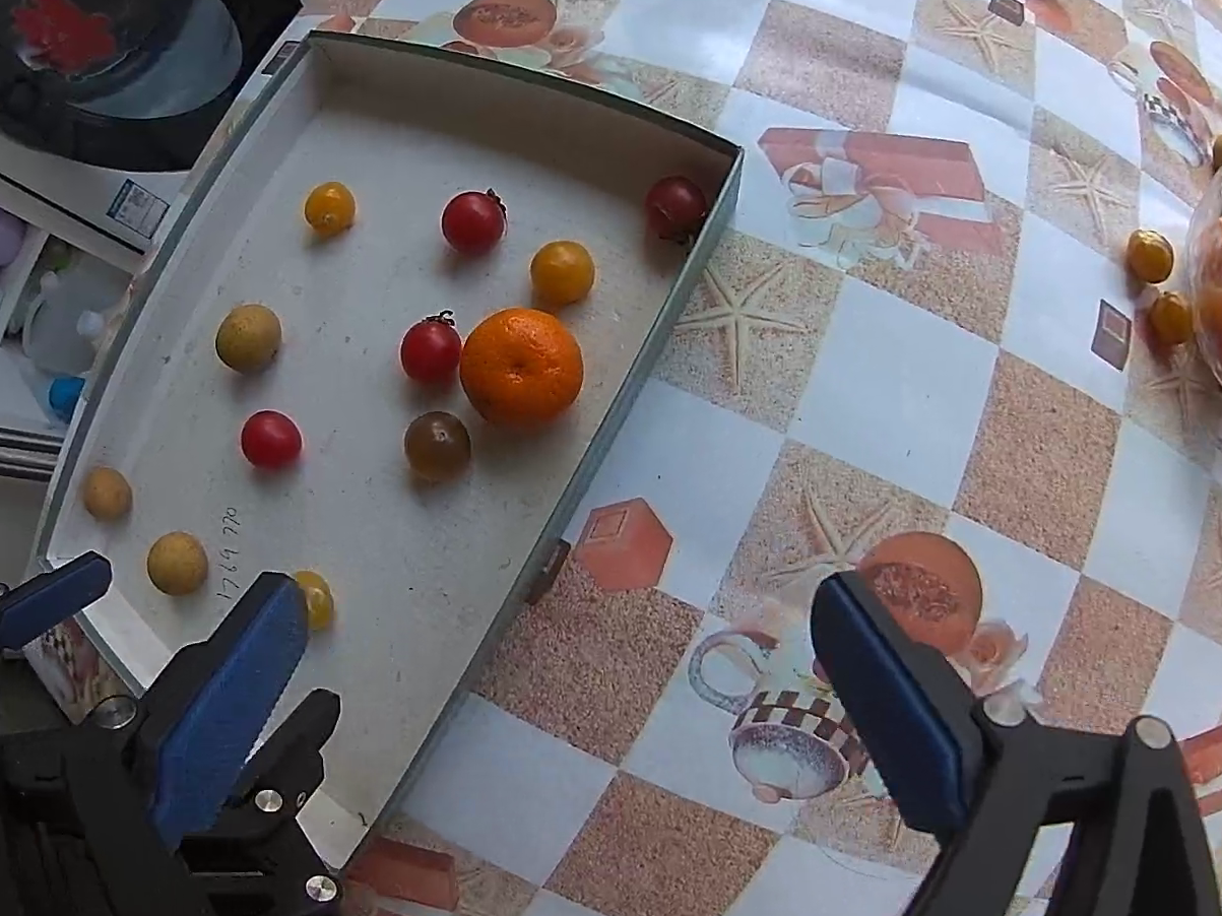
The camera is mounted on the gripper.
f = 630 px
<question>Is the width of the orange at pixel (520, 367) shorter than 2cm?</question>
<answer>No</answer>
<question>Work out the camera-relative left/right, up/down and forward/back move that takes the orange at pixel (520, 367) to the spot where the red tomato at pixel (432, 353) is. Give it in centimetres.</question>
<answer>3.2 to the left, then 0.6 up, then 2.6 forward</answer>
